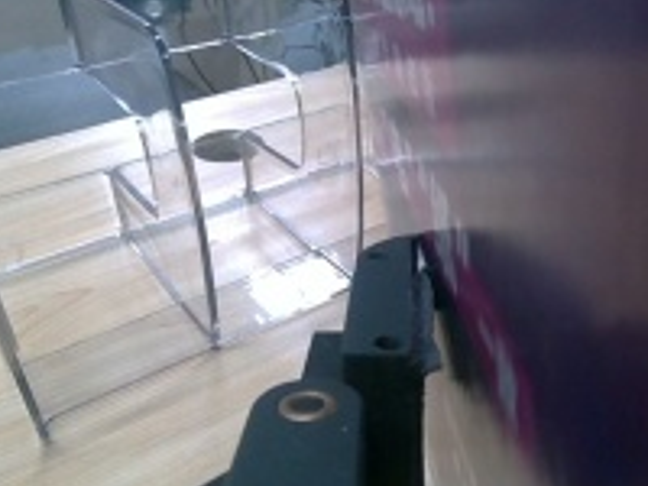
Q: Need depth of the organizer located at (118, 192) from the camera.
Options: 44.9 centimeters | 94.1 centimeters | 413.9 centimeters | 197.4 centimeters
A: 44.9 centimeters
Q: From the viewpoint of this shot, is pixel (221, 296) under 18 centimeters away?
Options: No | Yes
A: No
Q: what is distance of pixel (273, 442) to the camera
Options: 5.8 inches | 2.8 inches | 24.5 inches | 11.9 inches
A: 2.8 inches
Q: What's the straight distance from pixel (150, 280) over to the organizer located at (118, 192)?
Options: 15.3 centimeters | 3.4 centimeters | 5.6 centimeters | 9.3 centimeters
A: 9.3 centimeters
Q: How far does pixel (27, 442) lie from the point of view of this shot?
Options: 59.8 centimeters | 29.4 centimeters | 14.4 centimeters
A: 29.4 centimeters
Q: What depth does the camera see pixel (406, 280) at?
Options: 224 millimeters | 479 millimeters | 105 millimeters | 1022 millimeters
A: 105 millimeters
